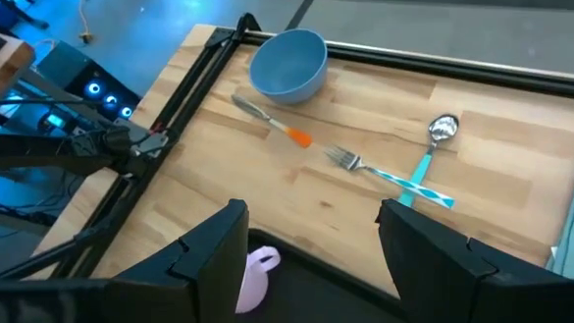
<question>Work out whether the point at (323, 116) or the pink mug at pixel (258, 272) is the more distant one.</question>
<answer>The point at (323, 116) is the more distant one.</answer>
<question>Work out whether the blue bowl at pixel (289, 65) or the fork at pixel (371, 168) is the more distant one.</question>
<answer>The blue bowl is the more distant one.</answer>
<question>Work out whether the point at (339, 55) or the point at (271, 4) is the more distant one.</question>
<answer>The point at (271, 4) is the more distant one.</answer>
<question>Work out whether the point at (488, 54) or the point at (176, 116) is the more distant one.</question>
<answer>The point at (488, 54) is the more distant one.</answer>
<question>Work out whether the point at (560, 13) or the point at (208, 46) is the more distant one.</question>
<answer>The point at (560, 13) is the more distant one.</answer>
<question>Work out how far the pink mug at pixel (258, 272) is from the blue bowl at pixel (289, 65).</question>
<answer>About 0.397m apart.</answer>
